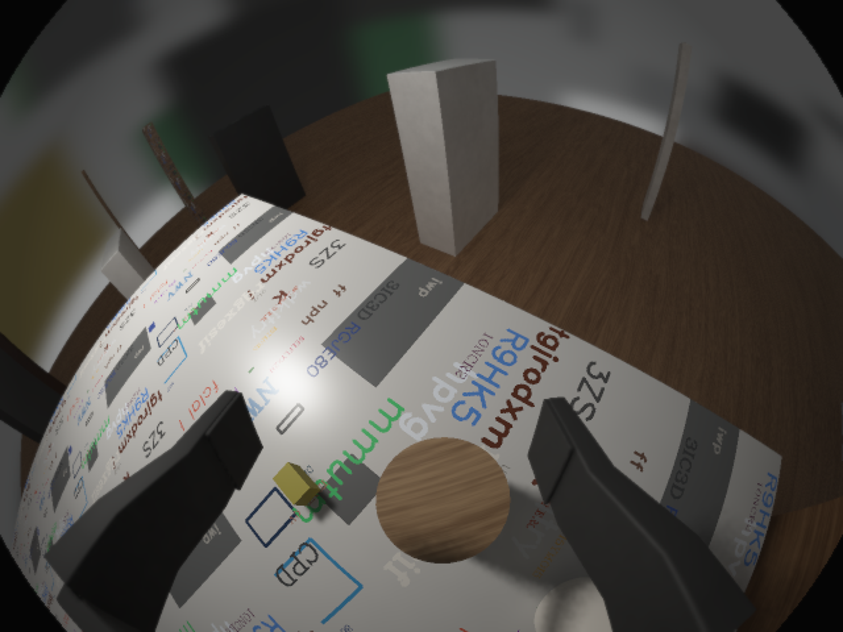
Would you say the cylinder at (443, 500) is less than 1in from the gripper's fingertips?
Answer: no
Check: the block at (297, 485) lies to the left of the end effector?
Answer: yes
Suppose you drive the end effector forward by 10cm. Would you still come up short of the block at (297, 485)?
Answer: no
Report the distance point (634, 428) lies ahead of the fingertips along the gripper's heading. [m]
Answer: 0.07m
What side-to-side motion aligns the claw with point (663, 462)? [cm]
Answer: 19cm right
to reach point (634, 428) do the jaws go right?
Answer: yes
